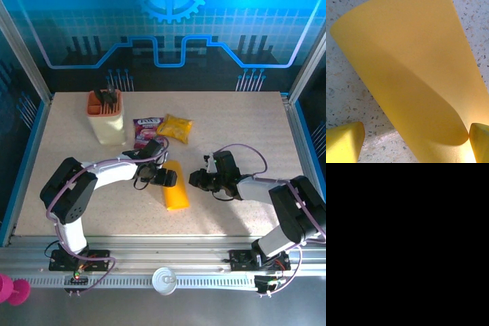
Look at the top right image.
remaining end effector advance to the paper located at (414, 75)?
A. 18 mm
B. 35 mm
A. 18 mm
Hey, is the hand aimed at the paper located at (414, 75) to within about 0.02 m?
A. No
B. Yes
A. No
